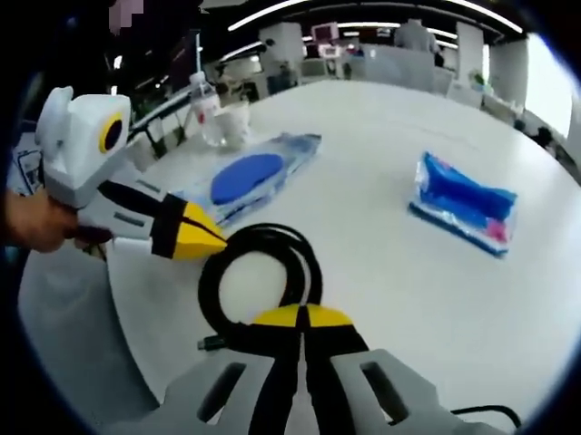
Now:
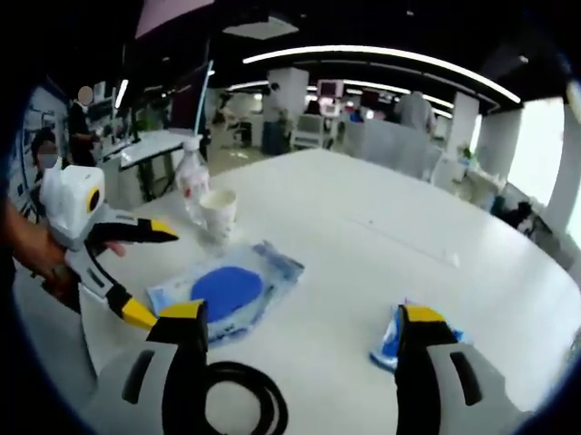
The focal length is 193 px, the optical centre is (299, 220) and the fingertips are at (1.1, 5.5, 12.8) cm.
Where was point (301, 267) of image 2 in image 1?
[319, 138]
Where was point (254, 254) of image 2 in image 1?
[272, 144]
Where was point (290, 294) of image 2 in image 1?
[310, 163]
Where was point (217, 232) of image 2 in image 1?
[234, 139]
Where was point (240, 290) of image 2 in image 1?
[260, 168]
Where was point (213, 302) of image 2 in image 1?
[234, 184]
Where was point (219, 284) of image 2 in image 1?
[239, 170]
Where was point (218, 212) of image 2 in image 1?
[231, 115]
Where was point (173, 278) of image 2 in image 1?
[194, 180]
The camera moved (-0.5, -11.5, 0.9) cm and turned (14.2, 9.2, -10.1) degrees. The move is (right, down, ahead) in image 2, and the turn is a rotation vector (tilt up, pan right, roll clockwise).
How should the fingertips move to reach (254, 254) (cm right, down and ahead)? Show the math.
Match in image 1: (272, 144)
Lens distortion: too large to triangulate
Estimated depth ≈ 30.4 cm
Right of the camera ≈ -7.2 cm
Down from the camera ≈ 5.5 cm
From the fingertips = (right, down, depth) - fingertips = (-7.2, 5.5, 30.4) - (1.1, 5.5, 12.8) = (-8.3, 0.0, 17.6) cm
If I closed now, would that point be between the fingertips? no
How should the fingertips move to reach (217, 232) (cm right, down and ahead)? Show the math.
Match in image 1: (234, 139)
Lens distortion: too large to triangulate
Estimated depth ≈ 30.9 cm
Right of the camera ≈ -14.0 cm
Down from the camera ≈ 2.1 cm
From the fingertips = (right, down, depth) - fingertips = (-14.0, 2.1, 30.9) - (1.1, 5.5, 12.8) = (-15.1, -3.4, 18.1) cm
If I closed now, would that point be between the fingertips? no
